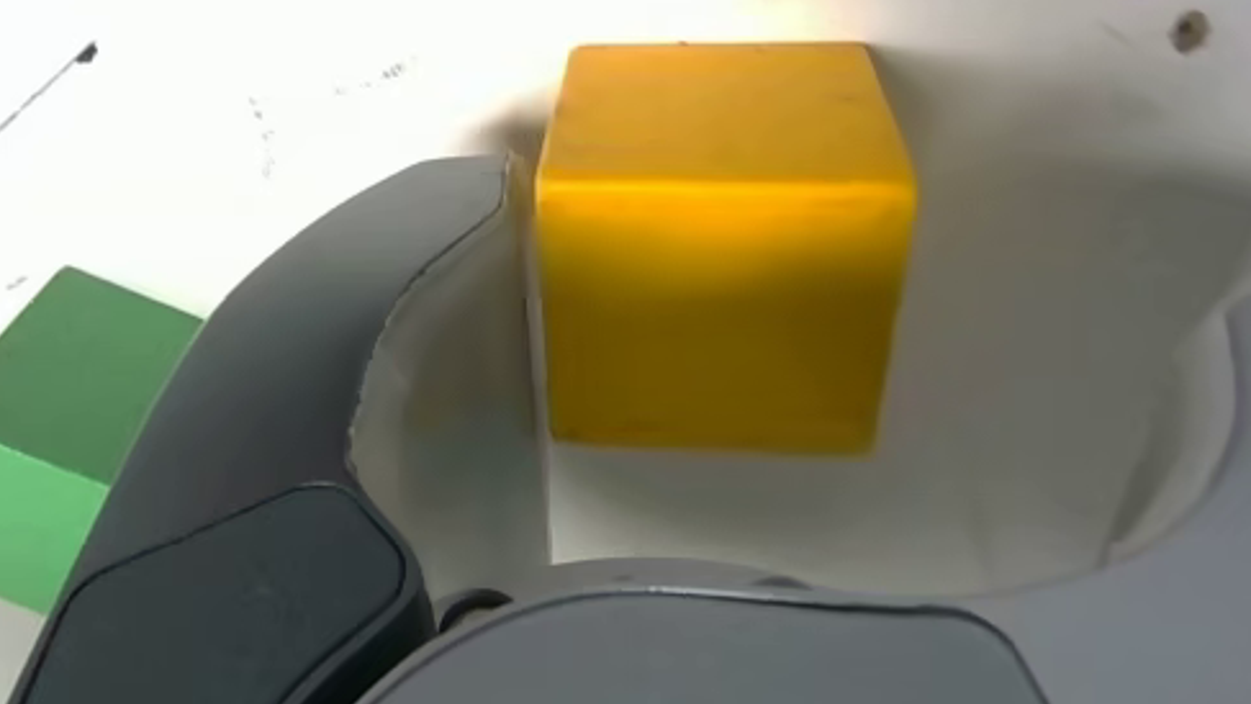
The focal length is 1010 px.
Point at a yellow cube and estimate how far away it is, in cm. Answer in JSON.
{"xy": [725, 245], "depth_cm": 10.7}
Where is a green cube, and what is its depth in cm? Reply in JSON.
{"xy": [34, 458], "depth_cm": 14.7}
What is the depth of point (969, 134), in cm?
14.0
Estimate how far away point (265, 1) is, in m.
0.145
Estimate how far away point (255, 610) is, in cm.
6.7
